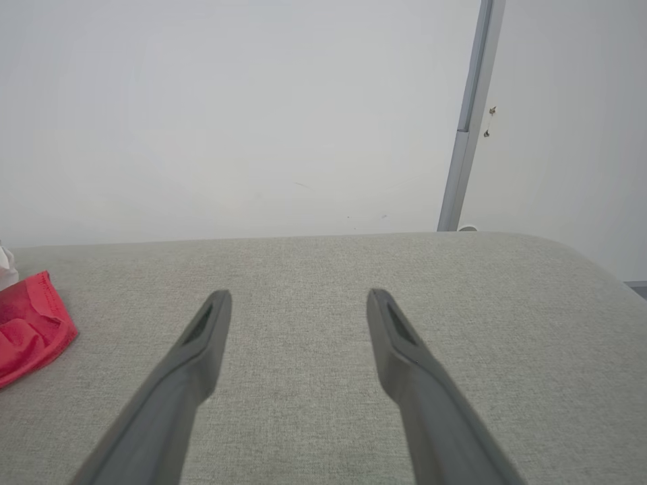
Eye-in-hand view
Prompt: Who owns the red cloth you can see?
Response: I can't tell from the photo

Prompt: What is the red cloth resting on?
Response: The red cloth is resting on the grey fabric surface.

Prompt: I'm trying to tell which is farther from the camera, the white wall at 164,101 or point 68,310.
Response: The white wall at 164,101.

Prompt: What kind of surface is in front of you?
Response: A grey fabric-covered surface

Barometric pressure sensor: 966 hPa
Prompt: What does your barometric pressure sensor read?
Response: 966 hPa

